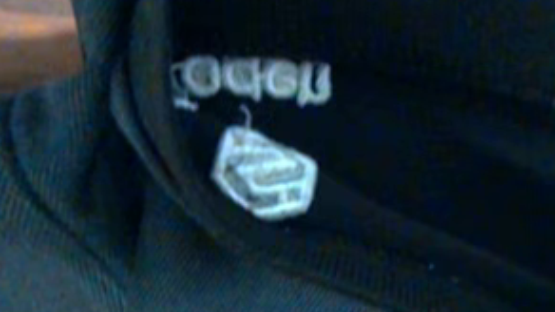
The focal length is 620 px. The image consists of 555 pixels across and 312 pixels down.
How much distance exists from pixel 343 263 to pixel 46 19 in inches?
2.95

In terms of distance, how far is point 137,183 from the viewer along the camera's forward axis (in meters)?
0.116

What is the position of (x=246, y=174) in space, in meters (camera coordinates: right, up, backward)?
(-0.005, -0.003, -0.107)

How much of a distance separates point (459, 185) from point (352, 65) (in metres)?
0.030

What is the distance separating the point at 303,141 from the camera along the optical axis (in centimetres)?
11.4

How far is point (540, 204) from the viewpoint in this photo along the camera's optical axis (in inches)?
4.33

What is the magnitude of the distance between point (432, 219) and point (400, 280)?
0.016 meters

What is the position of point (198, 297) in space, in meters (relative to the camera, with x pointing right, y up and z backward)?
(-0.014, -0.026, -0.118)

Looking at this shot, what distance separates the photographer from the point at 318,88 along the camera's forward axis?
0.115 meters

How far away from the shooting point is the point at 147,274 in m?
0.119

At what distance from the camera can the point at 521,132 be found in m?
0.110

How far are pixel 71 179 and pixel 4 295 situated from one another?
31mm

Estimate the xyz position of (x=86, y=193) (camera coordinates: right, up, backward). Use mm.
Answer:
(-31, -6, -111)

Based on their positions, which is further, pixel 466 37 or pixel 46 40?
pixel 46 40

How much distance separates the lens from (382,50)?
110 millimetres

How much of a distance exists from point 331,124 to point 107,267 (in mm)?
47

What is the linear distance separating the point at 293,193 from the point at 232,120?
17 millimetres

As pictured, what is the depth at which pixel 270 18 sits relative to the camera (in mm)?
110

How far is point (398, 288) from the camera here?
10.0 cm

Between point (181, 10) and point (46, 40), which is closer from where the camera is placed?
point (181, 10)
